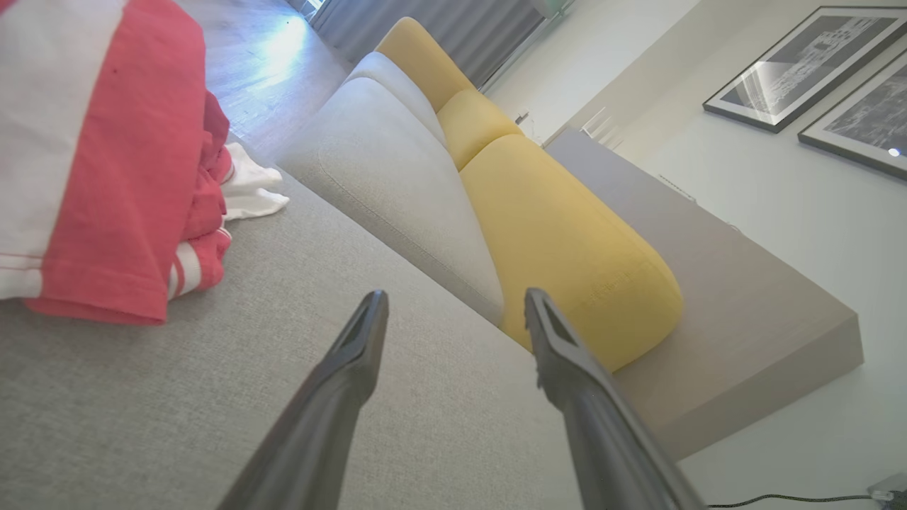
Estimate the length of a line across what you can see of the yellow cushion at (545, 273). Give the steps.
Real size ≈ 42.4 cm
Edge pixels: (503, 321), (606, 206)
Apparent size = sqrt((606 - 503)^2 + (321 - 206)^2) = 154 px
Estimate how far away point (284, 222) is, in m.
0.330
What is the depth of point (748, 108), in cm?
141.3
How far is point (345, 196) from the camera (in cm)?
59.5
